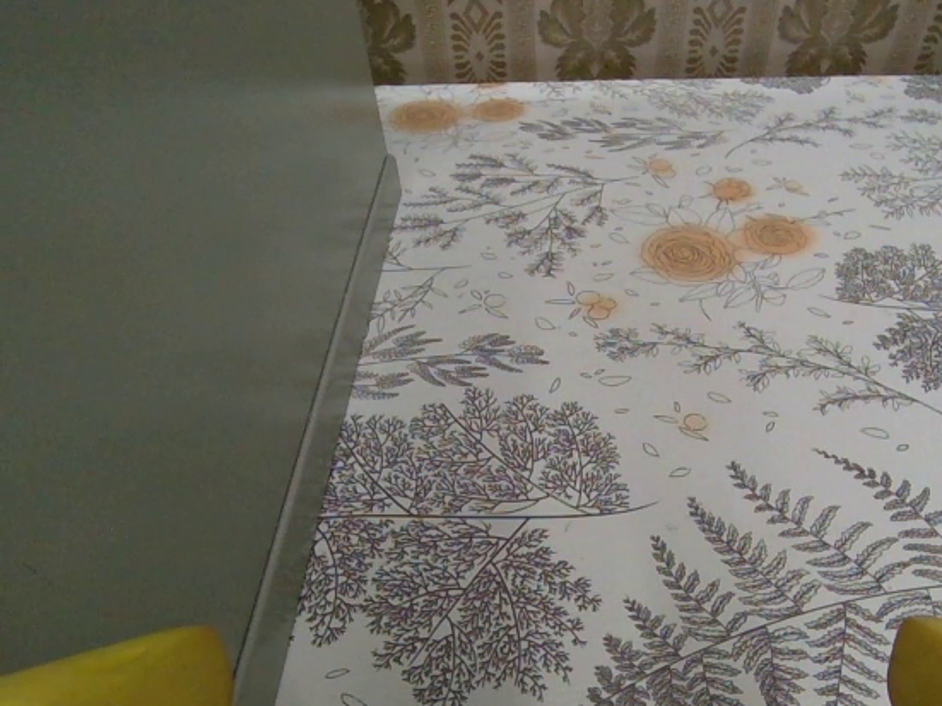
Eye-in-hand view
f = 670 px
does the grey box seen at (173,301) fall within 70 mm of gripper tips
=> Nope
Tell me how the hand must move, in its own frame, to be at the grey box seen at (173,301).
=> Left by 76 mm, up by 34 mm, forward by 58 mm
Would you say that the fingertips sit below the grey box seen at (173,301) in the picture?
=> Yep
